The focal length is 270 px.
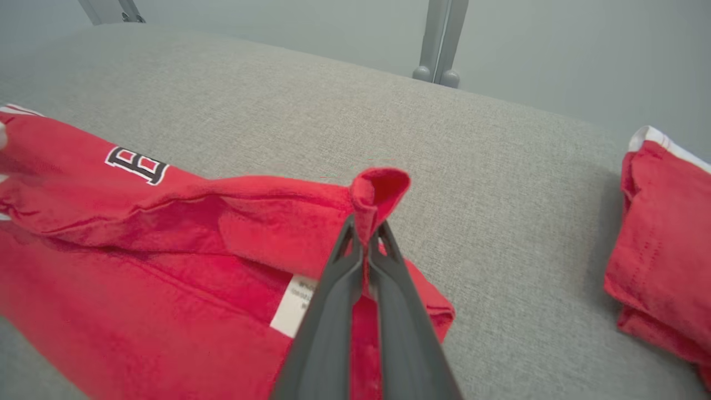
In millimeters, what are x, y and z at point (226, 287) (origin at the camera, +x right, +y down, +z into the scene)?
(-73, 50, 156)

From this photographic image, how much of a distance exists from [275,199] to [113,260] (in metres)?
0.117

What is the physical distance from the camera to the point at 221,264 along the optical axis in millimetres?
164

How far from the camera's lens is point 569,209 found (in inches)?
8.06

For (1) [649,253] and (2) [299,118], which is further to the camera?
(2) [299,118]

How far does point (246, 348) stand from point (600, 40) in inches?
26.51

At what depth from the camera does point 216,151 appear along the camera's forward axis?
0.788 ft

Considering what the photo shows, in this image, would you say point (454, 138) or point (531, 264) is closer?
point (531, 264)

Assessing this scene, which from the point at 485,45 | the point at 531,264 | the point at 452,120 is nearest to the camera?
the point at 531,264

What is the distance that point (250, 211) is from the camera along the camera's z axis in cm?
15.3

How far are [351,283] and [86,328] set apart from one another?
6.57 inches

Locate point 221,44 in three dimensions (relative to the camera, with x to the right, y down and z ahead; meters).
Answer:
(-0.206, -0.239, 0.416)

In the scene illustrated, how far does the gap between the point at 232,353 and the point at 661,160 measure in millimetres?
300

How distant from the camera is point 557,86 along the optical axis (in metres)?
0.532

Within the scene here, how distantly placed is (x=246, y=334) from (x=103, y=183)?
0.168 meters

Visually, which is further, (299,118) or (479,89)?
(479,89)

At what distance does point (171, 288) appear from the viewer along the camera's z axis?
0.156m

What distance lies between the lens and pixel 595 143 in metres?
0.263

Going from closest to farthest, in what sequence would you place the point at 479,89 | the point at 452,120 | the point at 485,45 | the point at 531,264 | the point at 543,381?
1. the point at 543,381
2. the point at 531,264
3. the point at 452,120
4. the point at 485,45
5. the point at 479,89

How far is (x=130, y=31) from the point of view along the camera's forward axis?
473 mm

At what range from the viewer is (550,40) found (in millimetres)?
487

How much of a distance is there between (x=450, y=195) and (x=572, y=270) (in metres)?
0.091

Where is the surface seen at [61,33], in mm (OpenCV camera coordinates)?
(-854, -486, 738)
